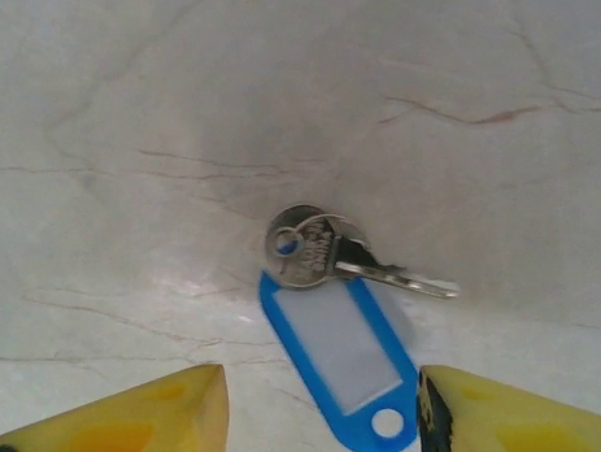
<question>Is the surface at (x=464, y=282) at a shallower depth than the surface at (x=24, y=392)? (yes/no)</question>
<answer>yes</answer>
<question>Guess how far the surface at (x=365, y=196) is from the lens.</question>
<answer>10.8cm</answer>
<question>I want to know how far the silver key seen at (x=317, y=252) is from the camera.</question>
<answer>10.9cm</answer>
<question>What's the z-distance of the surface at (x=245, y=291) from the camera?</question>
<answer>11.8cm</answer>
